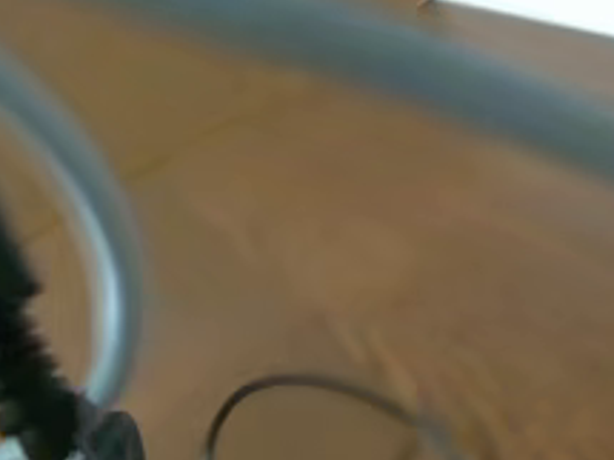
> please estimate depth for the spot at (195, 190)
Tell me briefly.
854 mm.
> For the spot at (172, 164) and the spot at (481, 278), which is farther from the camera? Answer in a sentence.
The spot at (172, 164) is further away.
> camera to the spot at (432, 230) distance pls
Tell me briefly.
Depth: 636 mm.
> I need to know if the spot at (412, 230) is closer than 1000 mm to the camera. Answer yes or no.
Yes
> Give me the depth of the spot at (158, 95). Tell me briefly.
Depth: 918 mm.
